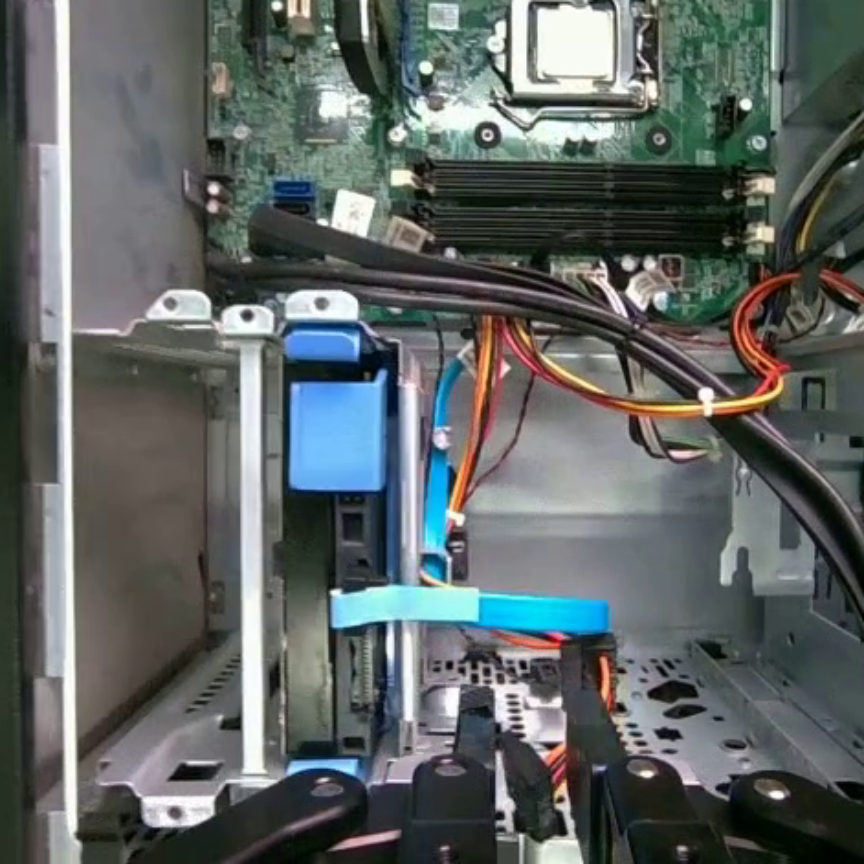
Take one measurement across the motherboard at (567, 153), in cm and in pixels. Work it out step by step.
Actual size ≈ 24.2 cm
Edges: (208, 153), (771, 153)
Size in pixels = 771 − 208 = 563 px
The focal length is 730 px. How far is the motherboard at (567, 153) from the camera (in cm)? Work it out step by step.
Distance from the camera = focal length × actual size ÷ size in pixels = 730 × 24.2 ÷ 563 = 31.4 cm
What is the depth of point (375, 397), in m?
0.175
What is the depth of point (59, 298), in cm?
16.2
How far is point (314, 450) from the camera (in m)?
0.174
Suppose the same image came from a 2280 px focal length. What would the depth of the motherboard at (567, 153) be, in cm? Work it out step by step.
Distance from the camera = focal length × actual size ÷ size in pixels = 2280 × 24.2 ÷ 563 = 98.0 cm
